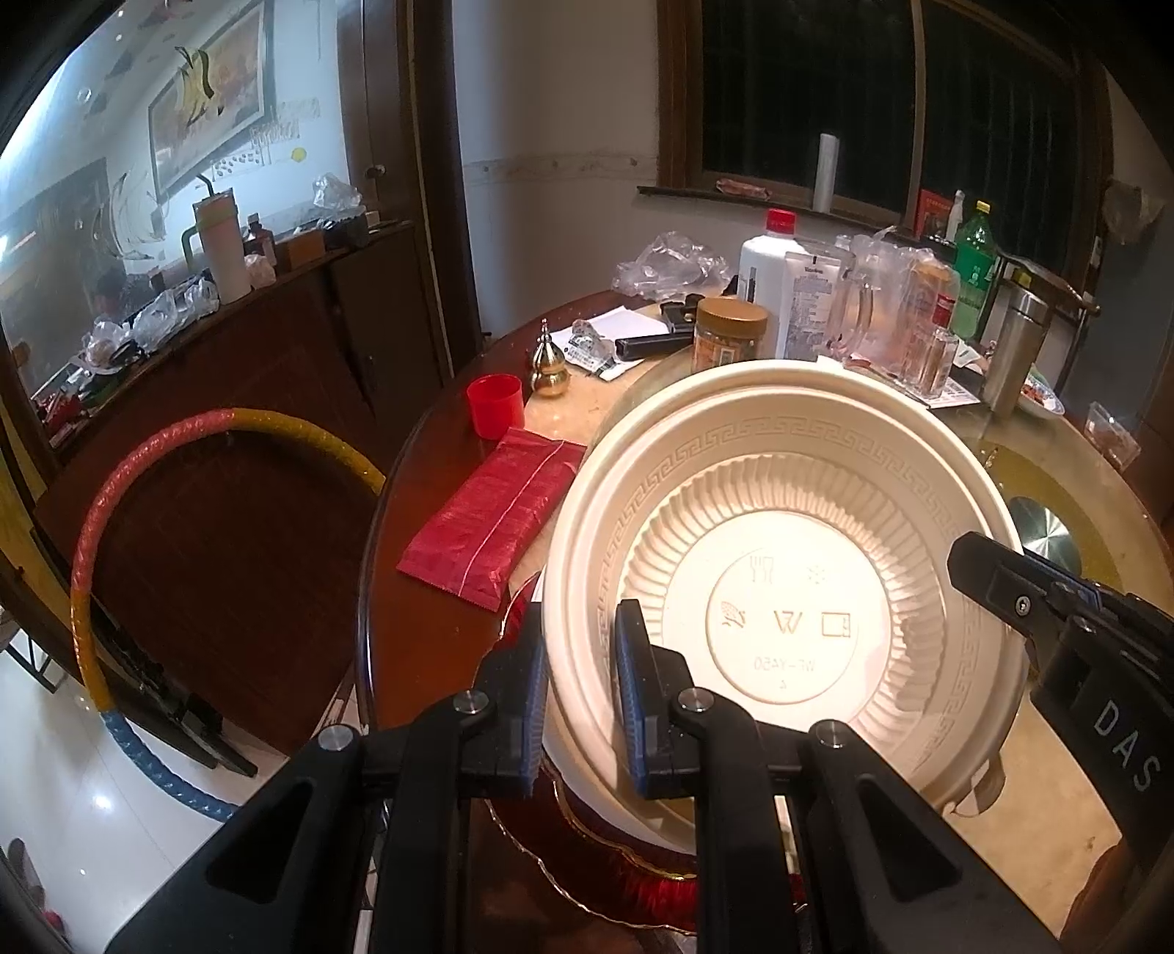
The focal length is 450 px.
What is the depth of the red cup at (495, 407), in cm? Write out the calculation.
Real span ≈ 5.2 cm
Edges: (469, 410), (523, 404)
Apparent span = sqrt((523 - 469)^2 + (410 - 404)^2) = 54 px
Distance = focal length * real span / apparent span = 450 * 5.2 / 54 = 43.3 cm
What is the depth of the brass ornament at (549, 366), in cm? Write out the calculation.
Real span ≈ 7.2 cm
Edges: (549, 330), (549, 398)
Apparent span = 398 - 330 = 68 px
Distance = focal length * real span / apparent span = 450 * 7.2 / 68 = 47.6 cm
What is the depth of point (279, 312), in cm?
79.0
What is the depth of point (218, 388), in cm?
67.4
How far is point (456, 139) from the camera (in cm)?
114.3
